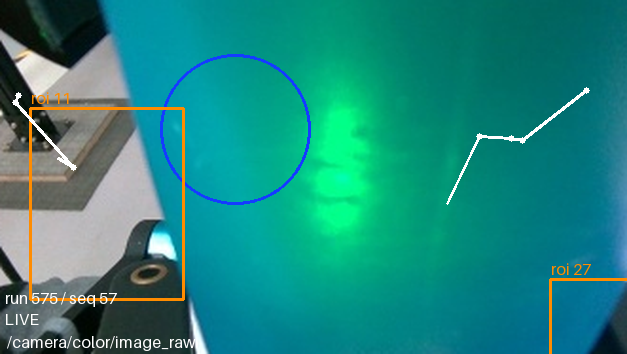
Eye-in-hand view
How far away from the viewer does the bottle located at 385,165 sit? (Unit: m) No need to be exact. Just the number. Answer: 0.05
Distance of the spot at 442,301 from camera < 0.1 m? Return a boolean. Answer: true
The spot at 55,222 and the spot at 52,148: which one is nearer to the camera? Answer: spot at 55,222
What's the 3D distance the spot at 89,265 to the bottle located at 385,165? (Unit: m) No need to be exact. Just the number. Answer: 1.26
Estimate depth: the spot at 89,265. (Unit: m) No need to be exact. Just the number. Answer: 1.11
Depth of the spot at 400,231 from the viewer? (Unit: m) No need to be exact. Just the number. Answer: 0.05
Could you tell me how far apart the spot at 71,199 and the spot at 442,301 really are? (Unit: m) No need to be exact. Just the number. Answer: 1.51
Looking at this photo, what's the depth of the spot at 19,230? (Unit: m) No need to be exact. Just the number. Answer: 1.23
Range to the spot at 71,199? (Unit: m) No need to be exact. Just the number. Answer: 1.33
